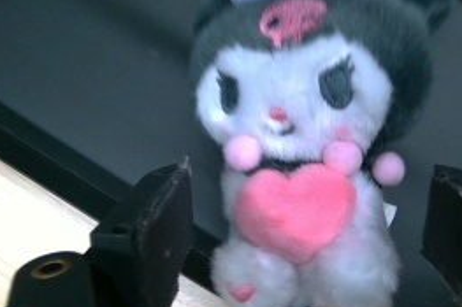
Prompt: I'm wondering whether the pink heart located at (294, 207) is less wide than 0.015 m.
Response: No.

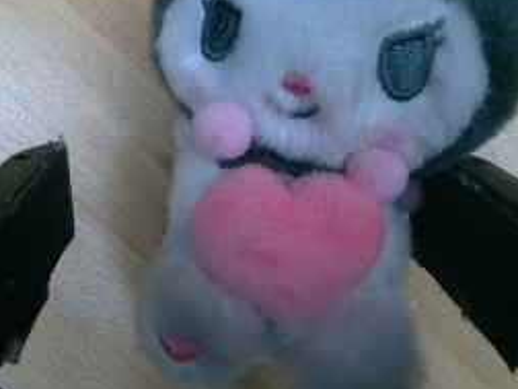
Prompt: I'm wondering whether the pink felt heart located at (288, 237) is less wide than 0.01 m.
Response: No.

